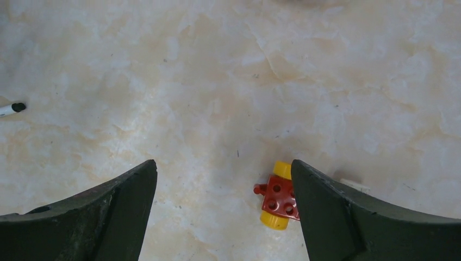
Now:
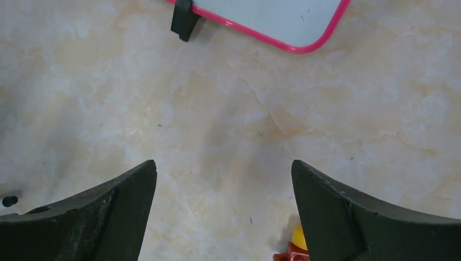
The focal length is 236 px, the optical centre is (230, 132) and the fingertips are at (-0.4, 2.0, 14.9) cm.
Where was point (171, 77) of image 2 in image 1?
[180, 17]
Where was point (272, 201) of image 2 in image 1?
[259, 138]
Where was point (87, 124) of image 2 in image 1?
[99, 53]
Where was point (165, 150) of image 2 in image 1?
[168, 83]
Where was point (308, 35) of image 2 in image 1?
out of view
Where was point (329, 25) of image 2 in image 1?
out of view
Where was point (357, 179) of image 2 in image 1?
[339, 125]
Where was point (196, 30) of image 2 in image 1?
out of view
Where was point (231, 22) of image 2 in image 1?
out of view
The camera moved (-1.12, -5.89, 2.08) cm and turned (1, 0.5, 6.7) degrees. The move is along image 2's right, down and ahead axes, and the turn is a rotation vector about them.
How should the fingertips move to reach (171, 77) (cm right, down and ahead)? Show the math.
In image 1: (180, 17)
Lens distortion: small
With the camera's turn undone = (180, 17) rotated by (-1, -0.5, -6.7) degrees = (165, 28)
Disparity in y = 28 - 77 = -49 px
Pixels from centre = 28 - 132 = -104 px
Depth = (focal length · move down - pixels from centre · move ahead) / disparity = (236 · (-5.89) - (-104) · 2.08) / (-49) = (-1390.04 - (-216.32)) / (-49) = -1173.72 / (-49) = 24.0 cm
Right of the camera = (x - centre x) · depth / focal length = (171 - 230) · 24.0 / 236 = -6.0 cm
Down from the camera = (y - centre y) · depth / focal length = (77 - 132) · 24.0 / 236 = -5.6 cm
From the fingertips = (right, down, depth) - fingertips = (-6.0, -5.6, 24.0) - (-0.4, 2.0, 14.9) = (-5.6, -7.6, 9.1) cm
If I closed now, would that point be between the fingertips? no
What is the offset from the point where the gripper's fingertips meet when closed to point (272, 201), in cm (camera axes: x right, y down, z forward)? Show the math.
In image 1: (259, 138)
Lens distortion: small
With the camera's turn undone = (259, 138) rotated by (-1, -0.5, -6.7) degrees = (258, 139)
Disparity in y = 139 - 201 = -62 px
Pixels from centre = 139 - 132 = 7 px
Depth = (focal length · move down - pixels from centre · move ahead) / disparity = (236 · (-5.89) - 7 · 2.08) / (-62) = (-1390.04 - 14.56) / (-62) = -1404.6 / (-62) = 22.7 cm
Right of the camera = (x - centre x) · depth / focal length = (272 - 230) · 22.7 / 236 = 4.0 cm
Down from the camera = (y - centre y) · depth / focal length = (201 - 132) · 22.7 / 236 = 6.6 cm
From the fingertips = (right, down, depth) - fingertips = (4.0, 6.6, 22.7) - (-0.4, 2.0, 14.9) = (4.4, 4.6, 7.8) cm
If I closed now, would that point be between the fingertips? no
